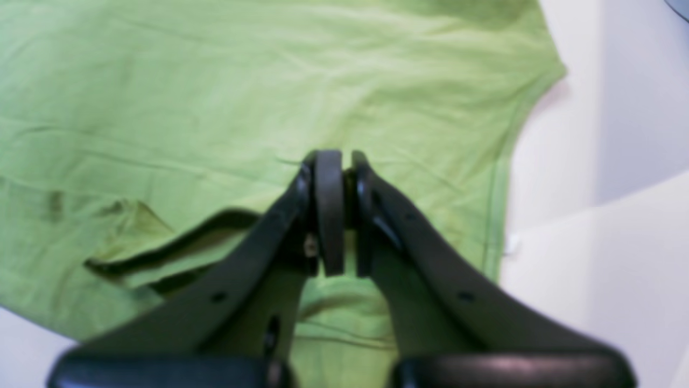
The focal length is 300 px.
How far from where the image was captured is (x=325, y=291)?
15.9cm

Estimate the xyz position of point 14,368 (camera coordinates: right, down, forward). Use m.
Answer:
(-0.176, 0.093, 0.152)

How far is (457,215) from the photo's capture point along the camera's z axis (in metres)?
0.178

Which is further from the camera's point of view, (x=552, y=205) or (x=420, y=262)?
(x=552, y=205)

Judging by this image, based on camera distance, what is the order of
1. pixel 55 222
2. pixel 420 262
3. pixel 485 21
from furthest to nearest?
1. pixel 485 21
2. pixel 55 222
3. pixel 420 262

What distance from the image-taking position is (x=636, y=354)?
171 millimetres

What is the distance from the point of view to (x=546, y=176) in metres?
0.185

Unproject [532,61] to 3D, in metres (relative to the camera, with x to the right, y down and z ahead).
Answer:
(0.126, -0.089, 0.196)

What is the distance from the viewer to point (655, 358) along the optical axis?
0.171m

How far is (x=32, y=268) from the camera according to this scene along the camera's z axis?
0.517 feet

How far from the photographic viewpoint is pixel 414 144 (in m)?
0.183

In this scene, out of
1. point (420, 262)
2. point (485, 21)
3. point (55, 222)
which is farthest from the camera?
point (485, 21)

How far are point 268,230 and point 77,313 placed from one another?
0.505ft

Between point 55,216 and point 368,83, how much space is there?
7.81 inches

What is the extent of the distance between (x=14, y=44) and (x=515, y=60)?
0.315 meters

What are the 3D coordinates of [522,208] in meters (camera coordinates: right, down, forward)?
(0.109, 0.009, 0.180)

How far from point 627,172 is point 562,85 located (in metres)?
0.069

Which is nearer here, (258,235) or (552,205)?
(258,235)

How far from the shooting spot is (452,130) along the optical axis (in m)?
0.186

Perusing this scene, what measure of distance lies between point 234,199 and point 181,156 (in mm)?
42

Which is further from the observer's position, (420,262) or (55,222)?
(55,222)

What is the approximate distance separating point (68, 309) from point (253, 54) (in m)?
0.177

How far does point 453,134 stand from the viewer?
0.186 m
